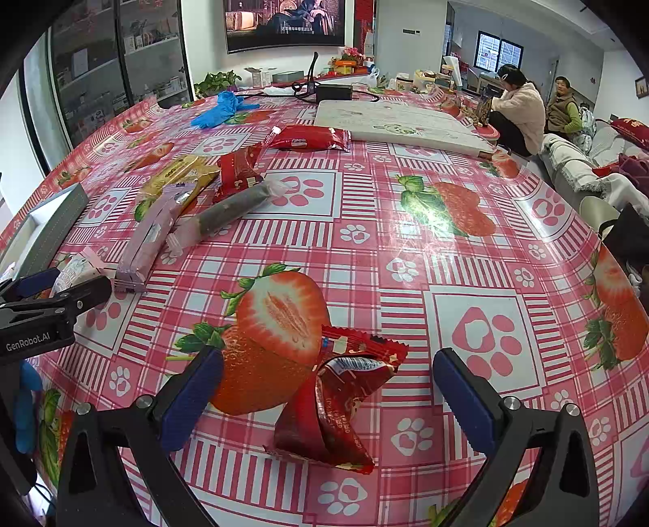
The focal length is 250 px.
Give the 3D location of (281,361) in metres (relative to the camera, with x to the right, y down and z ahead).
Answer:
(-0.021, 0.040, 0.111)

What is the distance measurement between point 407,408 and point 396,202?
14.6cm

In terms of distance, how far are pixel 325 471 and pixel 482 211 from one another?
0.219 m

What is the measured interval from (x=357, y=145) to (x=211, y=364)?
0.260m

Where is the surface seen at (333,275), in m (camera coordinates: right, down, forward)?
(0.004, -0.001, 0.142)

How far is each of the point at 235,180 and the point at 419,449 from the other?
209mm

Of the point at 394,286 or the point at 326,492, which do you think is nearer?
the point at 326,492

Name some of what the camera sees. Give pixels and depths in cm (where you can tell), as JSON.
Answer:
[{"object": "crumpled red snack packet", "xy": [337, 405], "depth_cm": 7.7}, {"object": "strawberry-print table", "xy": [446, 211], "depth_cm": 17.9}, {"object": "white board", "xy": [398, 126], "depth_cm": 27.5}, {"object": "clear-wrapped dark stick", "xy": [231, 211]}]

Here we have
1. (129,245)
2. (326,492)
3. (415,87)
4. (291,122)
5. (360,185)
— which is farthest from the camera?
(415,87)

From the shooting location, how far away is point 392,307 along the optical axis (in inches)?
5.07

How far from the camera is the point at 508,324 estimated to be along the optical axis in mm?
118

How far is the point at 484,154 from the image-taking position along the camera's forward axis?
0.831 ft

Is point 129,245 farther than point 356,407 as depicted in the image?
Yes

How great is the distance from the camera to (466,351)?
0.111 meters

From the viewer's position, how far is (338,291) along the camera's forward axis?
0.135 metres

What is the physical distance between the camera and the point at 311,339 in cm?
11.9

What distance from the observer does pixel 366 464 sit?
0.063 m

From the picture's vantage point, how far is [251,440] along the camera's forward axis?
0.087m
